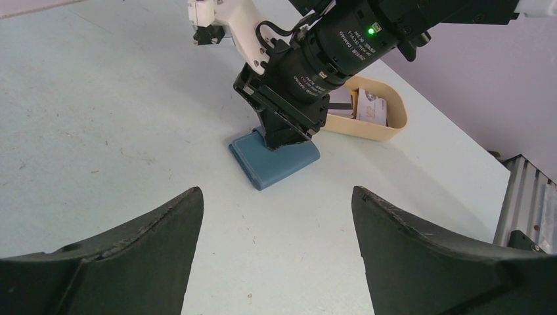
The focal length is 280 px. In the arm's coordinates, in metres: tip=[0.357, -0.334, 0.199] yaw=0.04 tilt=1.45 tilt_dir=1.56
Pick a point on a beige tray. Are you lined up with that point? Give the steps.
Beige tray: at (341, 125)
Where the gripper would land, going straight down: (221, 263)
Gap right in the picture ≈ 0.152 m
Gap up in the picture ≈ 0.202 m
Picture right, in the arm's axes = (cos(yaw), sin(yaw)) = (cos(0.04), sin(0.04)) = (0.999, 0.040)
Picture up, in the arm's axes = (-sin(yaw), cos(yaw)) = (-0.040, 0.999)
Move = gap right × picture right + gap up × picture up = 0.152 × (0.999, 0.040) + 0.202 × (-0.040, 0.999) = (0.144, 0.208) m
New position = tip + move = (0.357, -0.334) + (0.144, 0.208) = (0.501, -0.126) m
Distance to move = √(0.144² + 0.208²) = 0.253 m
Lined up (within 0.02 m)? 0.253 ≥ 0.02, so no
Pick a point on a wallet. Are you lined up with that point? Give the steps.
Wallet: at (267, 165)
Where the gripper would land, going straight down: (221, 263)
Gap right in the picture ≈ 0.042 m
Gap up in the picture ≈ 0.115 m
Picture right, in the arm's axes = (cos(yaw), sin(yaw)) = (cos(0.04), sin(0.04)) = (0.999, 0.040)
Picture up, in the arm's axes = (-sin(yaw), cos(yaw)) = (-0.040, 0.999)
Move = gap right × picture right + gap up × picture up = 0.042 × (0.999, 0.040) + 0.115 × (-0.040, 0.999) = (0.037, 0.117) m
New position = tip + move = (0.357, -0.334) + (0.037, 0.117) = (0.394, -0.217) m
Distance to move = √(0.037² + 0.117²) = 0.123 m
Lined up (within 0.02 m)? 0.123 ≥ 0.02, so no
